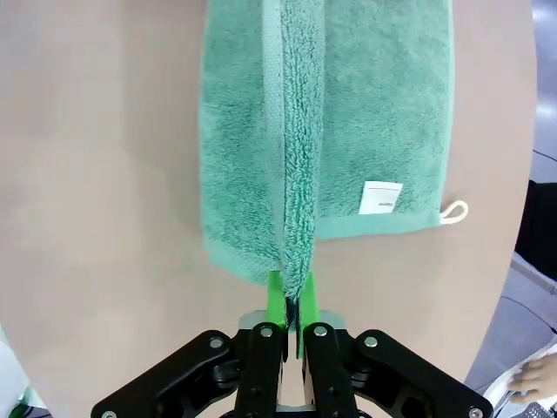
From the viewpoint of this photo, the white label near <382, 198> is 10.0 inches away.
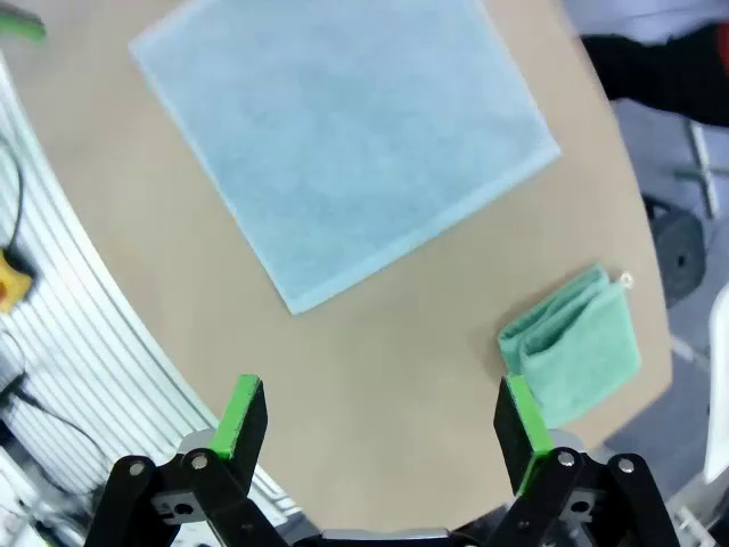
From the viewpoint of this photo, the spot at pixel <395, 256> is 16.7 inches away.
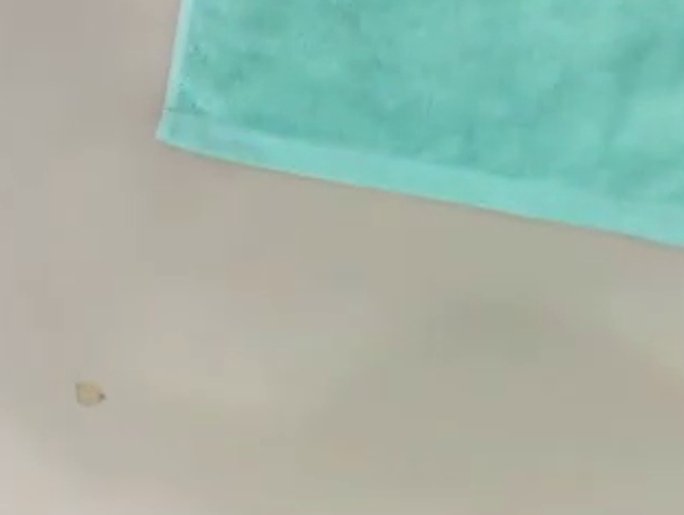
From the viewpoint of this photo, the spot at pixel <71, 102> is 16.5 inches away.
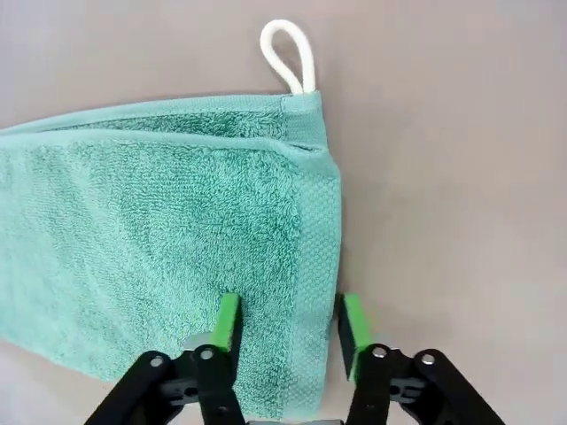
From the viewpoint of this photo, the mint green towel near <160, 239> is 5.7 inches away.
